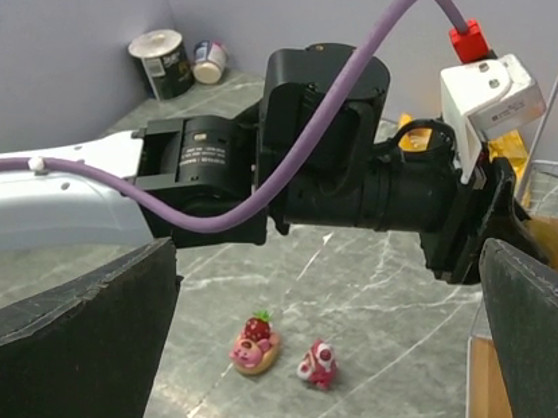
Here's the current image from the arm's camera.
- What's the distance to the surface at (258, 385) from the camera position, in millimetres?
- 660 mm.
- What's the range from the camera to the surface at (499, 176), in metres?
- 0.310 m.
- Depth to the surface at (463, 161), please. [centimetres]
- 31.4 cm.
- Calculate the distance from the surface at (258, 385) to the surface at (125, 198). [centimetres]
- 41.4 cm.
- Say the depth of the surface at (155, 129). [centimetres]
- 34.4 cm.
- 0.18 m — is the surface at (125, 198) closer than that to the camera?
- Nope.
